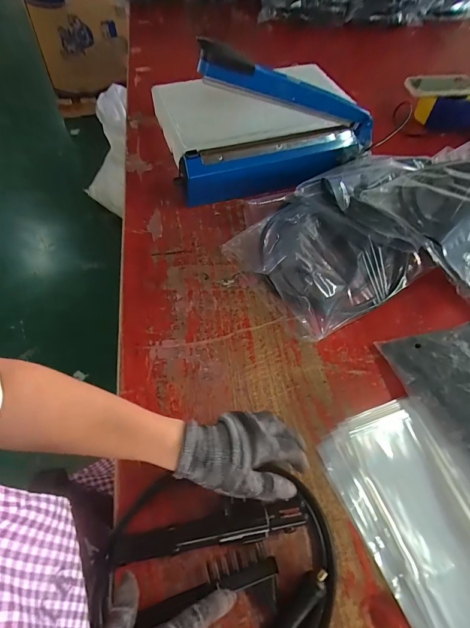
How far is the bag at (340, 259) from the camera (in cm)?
56.4
